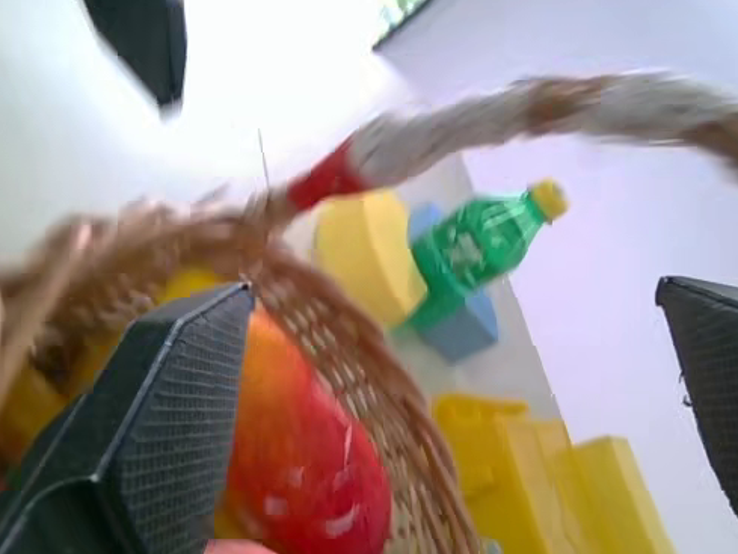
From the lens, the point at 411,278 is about 39 centimetres away.
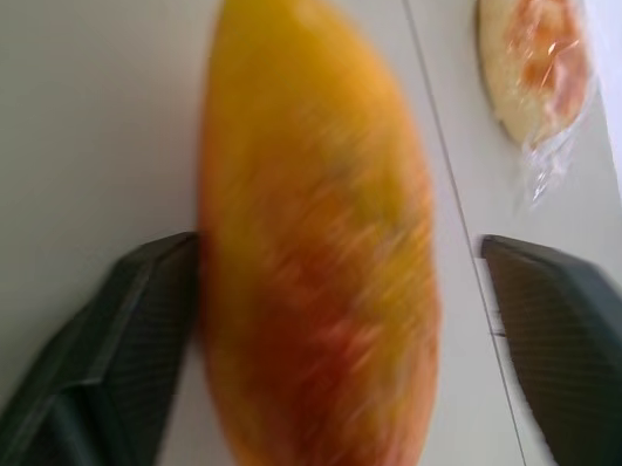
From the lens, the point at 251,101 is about 7 centimetres away.
